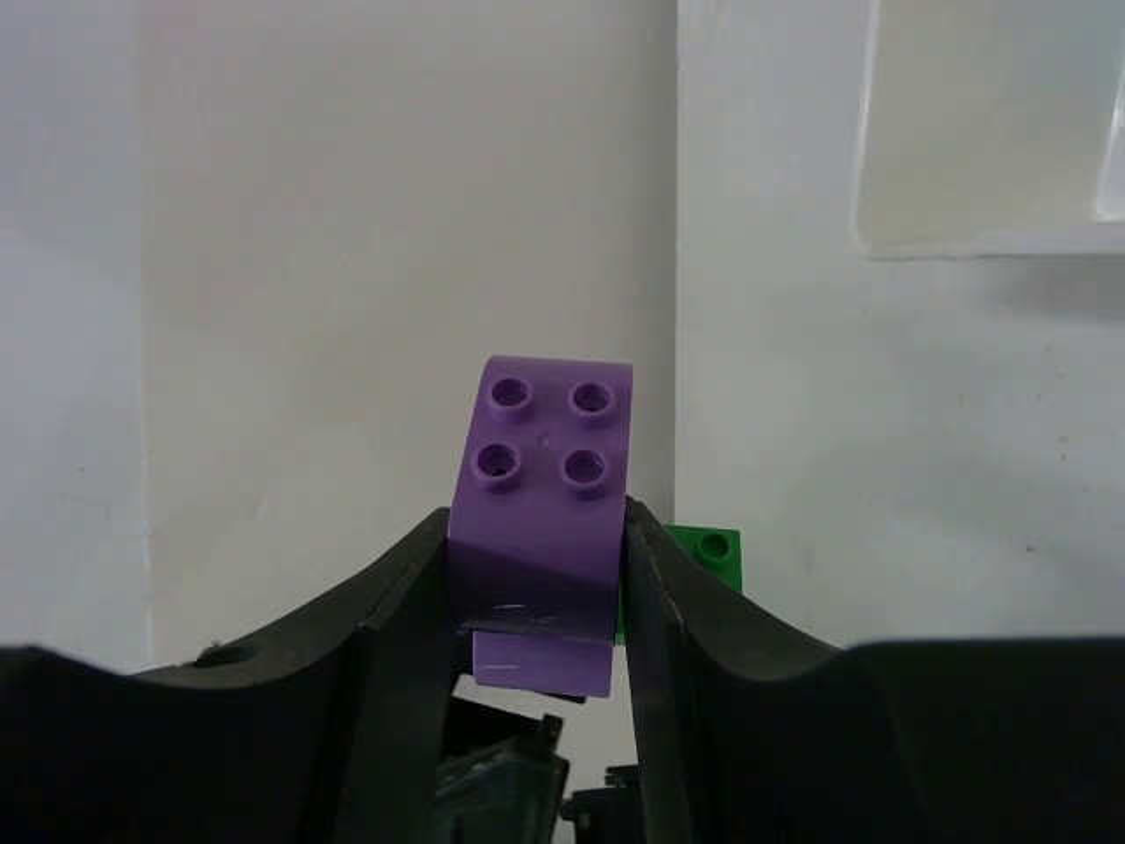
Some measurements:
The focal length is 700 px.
Would the purple lego seen at [537, 519] have to shift left in the image to move horizontally toward the small green lego seen at [712, 545]?
1) no
2) yes
1) no
To pan the camera from the small green lego seen at [712, 545] toward the purple lego seen at [537, 519], which way should it not turn, right or left?
1) left
2) right
2) right
